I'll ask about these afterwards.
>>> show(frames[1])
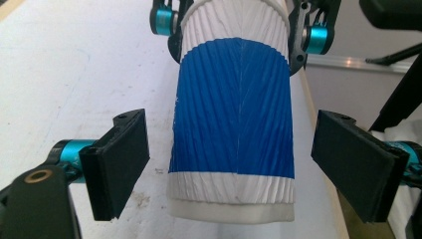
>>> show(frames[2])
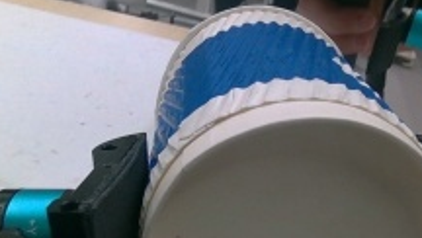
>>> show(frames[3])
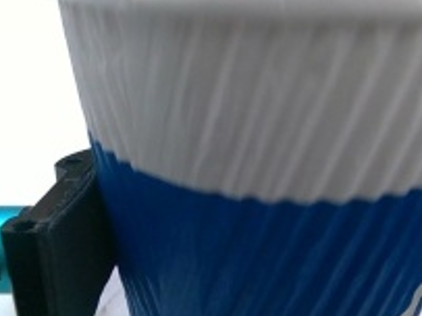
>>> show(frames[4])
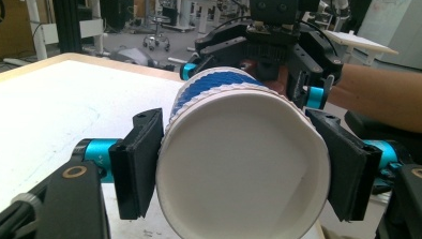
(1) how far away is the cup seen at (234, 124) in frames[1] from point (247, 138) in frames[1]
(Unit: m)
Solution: 0.008 m.
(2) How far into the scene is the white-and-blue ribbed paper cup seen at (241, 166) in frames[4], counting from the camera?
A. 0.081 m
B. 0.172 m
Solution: A
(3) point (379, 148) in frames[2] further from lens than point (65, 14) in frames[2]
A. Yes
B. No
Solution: B
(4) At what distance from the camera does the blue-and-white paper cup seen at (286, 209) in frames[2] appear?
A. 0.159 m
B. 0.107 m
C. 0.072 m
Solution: C
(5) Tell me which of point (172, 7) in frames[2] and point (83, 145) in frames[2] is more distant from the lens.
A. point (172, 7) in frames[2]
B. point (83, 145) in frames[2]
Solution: A
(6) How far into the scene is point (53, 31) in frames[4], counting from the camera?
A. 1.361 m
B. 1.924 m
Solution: B
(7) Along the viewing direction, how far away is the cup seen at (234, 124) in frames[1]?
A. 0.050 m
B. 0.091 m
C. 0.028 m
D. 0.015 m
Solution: B
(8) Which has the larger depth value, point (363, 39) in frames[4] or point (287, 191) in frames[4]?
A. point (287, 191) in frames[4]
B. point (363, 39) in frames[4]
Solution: B
